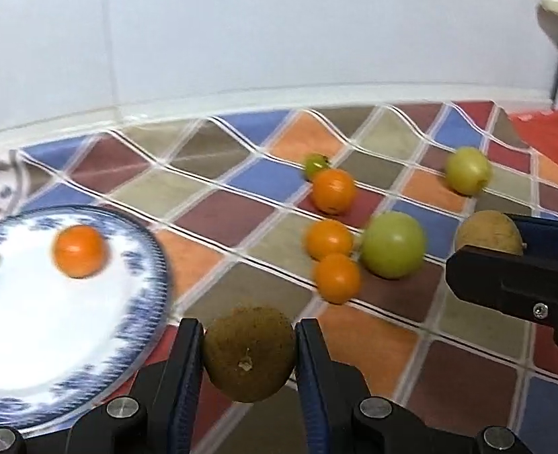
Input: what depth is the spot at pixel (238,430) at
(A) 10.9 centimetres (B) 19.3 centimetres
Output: B
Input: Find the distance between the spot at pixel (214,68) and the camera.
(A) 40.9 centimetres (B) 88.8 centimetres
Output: A
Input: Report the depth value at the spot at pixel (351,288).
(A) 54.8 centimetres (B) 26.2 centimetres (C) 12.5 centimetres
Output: B
